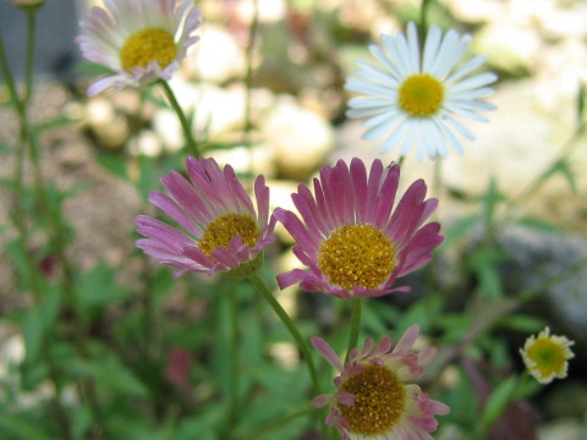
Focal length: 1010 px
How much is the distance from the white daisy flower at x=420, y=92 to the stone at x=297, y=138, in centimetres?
18 centimeters
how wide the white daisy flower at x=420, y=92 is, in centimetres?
2 centimeters
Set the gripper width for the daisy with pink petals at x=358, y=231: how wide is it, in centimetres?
2 centimeters
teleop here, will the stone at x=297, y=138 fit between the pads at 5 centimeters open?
yes
